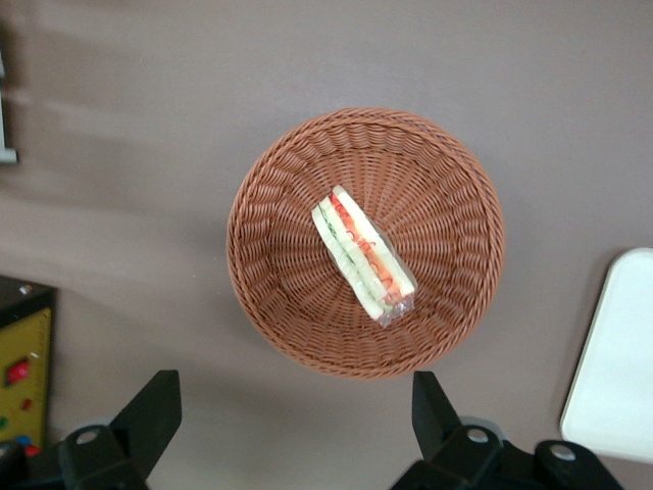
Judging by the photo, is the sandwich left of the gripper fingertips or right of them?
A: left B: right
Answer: B
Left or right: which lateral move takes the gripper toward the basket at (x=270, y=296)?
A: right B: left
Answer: B
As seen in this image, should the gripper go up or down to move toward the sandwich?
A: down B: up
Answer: B
